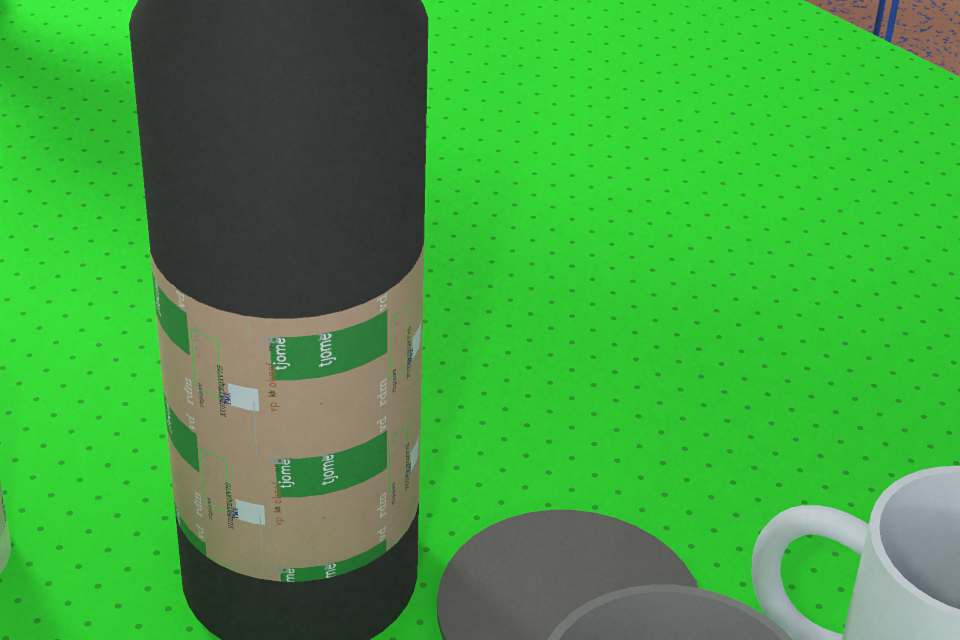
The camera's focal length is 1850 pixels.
camera range to the point at 666,147 ... 0.923 m.
depth diff the point at 905,91 - the point at 359,155 ... 0.441 m.
the point at 906,507 depth ... 0.610 m.
the point at 605,447 to the point at 666,147 dist ... 0.226 m.
depth of the point at 485,335 ... 0.802 m.
